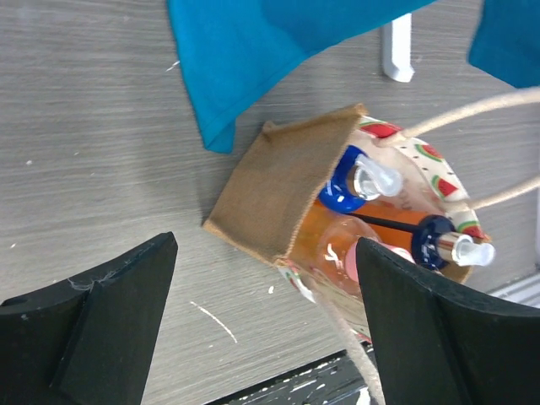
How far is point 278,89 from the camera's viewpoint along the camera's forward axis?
37.5 centimetres

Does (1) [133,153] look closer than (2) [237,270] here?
Yes

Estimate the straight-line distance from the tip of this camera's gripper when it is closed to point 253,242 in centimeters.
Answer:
11.0

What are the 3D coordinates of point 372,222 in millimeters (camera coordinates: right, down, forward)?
(114, 20, 368)

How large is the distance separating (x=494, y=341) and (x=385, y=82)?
0.441 m

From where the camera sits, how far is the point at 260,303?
394mm

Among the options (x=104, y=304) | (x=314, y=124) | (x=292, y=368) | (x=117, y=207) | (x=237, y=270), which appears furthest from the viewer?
(x=292, y=368)

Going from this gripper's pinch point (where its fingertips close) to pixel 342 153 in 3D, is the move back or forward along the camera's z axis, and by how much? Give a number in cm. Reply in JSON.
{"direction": "forward", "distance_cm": 8.9}

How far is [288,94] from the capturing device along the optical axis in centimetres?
38.1

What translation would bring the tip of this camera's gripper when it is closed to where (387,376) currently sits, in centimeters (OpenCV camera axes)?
(4.1, 4.1, -4.0)

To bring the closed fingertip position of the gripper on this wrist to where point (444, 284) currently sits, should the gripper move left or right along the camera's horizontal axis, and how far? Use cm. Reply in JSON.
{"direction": "right", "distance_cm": 5.0}

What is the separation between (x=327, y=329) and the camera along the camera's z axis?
0.444 meters

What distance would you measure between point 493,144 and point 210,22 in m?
0.501

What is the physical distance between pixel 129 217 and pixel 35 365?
276 mm

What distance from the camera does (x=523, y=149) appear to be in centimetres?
59.6

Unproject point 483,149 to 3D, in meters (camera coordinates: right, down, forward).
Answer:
(0.357, -0.091, 0.547)

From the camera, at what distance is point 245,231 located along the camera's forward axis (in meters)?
0.279

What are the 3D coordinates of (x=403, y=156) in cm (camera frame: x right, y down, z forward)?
(12.4, -4.4, 30.7)

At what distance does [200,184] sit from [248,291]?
0.450ft

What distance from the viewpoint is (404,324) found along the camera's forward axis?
9.6 cm

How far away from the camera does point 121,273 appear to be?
0.096 m

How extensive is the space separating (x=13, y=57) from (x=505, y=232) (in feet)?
2.446

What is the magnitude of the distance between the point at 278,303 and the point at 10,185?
297 millimetres

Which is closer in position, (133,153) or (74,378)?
(74,378)

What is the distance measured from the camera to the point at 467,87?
51.3cm

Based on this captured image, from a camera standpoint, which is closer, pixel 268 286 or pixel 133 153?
pixel 133 153

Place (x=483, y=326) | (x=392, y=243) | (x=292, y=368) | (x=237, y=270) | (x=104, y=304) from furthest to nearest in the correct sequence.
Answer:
(x=292, y=368) > (x=237, y=270) > (x=392, y=243) > (x=104, y=304) > (x=483, y=326)
